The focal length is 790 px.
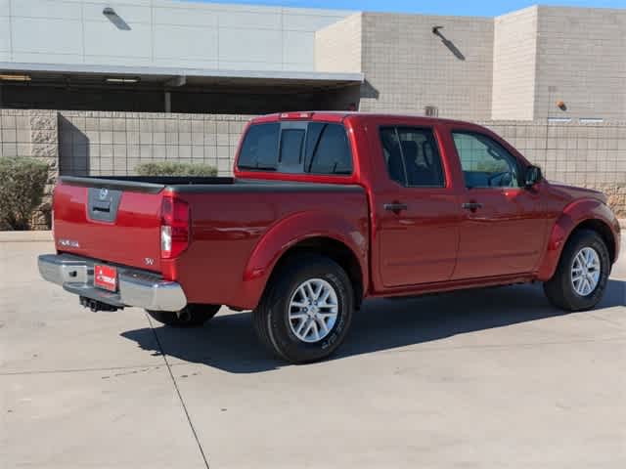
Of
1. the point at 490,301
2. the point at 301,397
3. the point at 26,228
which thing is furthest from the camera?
the point at 26,228

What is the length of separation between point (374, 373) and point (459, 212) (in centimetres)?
181

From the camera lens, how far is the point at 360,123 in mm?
6461

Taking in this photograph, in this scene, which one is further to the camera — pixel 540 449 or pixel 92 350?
pixel 92 350

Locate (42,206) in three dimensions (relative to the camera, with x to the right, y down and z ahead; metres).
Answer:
(-4.92, -0.51, 14.37)

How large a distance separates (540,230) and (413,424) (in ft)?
11.2

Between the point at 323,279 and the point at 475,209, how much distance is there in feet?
5.69

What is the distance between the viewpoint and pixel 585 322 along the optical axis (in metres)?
7.63

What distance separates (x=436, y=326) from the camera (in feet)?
24.3

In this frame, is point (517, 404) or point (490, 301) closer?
point (517, 404)

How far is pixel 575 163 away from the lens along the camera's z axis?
57.8 feet

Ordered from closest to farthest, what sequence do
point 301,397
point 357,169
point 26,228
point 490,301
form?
point 301,397 → point 357,169 → point 490,301 → point 26,228

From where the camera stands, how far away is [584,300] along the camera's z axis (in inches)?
319

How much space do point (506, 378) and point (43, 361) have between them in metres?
3.51

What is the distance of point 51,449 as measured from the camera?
4.37 meters

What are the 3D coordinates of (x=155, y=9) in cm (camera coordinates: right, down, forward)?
(-554, -791, 2770)

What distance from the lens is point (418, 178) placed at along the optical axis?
22.1 feet

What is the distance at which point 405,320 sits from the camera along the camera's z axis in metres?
7.66

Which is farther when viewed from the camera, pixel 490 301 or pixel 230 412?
pixel 490 301

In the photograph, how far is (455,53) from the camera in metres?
26.0

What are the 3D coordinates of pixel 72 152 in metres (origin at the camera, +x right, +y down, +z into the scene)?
(-4.56, -1.55, 14.99)

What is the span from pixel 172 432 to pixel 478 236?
3548 mm

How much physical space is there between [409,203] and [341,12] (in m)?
25.0
